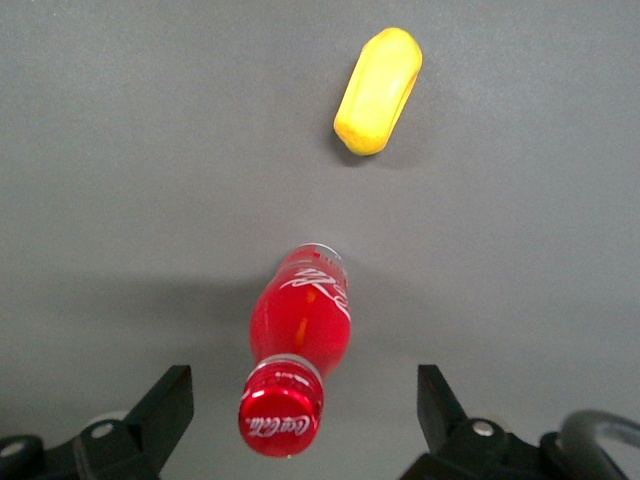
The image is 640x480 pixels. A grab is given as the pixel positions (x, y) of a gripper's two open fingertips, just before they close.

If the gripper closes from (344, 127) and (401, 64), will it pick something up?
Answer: No

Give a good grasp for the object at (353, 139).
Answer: [[334, 80], [409, 112]]

